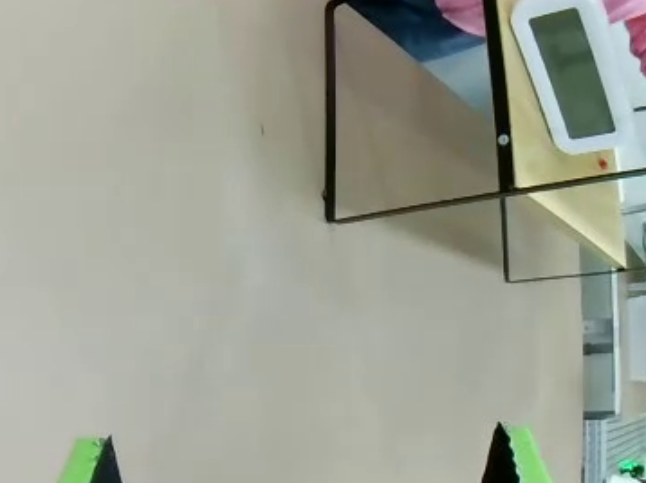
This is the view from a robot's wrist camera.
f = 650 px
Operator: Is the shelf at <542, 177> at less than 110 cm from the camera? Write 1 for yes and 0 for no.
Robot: 1
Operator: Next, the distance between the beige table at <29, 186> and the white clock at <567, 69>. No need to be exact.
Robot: 39 cm.
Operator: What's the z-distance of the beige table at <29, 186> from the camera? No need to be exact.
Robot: 30 cm.
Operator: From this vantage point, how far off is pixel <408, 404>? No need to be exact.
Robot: 58 cm.
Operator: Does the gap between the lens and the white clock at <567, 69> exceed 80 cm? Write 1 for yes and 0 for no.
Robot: 0
